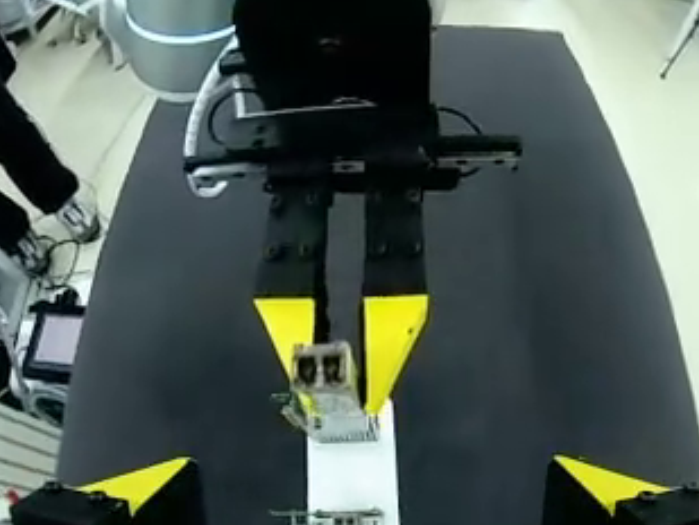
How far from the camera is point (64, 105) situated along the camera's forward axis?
2.102m

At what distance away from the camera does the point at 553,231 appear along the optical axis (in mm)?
507

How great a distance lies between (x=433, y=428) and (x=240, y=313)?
0.230 meters

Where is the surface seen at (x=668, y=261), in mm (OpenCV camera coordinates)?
(1022, -21, 1297)

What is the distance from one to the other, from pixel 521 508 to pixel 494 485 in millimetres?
33

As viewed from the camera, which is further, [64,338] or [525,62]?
[64,338]

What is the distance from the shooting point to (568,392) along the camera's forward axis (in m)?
0.411

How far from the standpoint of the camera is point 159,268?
54.0 centimetres

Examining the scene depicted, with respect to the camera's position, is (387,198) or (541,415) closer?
(387,198)

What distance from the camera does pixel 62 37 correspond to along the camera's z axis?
2567 millimetres

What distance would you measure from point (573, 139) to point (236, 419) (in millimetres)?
539

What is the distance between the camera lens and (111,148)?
1.837m

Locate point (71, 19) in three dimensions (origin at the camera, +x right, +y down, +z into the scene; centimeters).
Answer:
(-199.6, -175.1, 265.6)

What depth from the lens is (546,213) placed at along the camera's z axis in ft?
1.706

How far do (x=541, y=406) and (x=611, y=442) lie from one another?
0.263 ft

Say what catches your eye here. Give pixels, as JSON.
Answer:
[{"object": "module", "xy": [324, 376]}]

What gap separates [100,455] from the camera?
42.6cm

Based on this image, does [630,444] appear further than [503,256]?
No
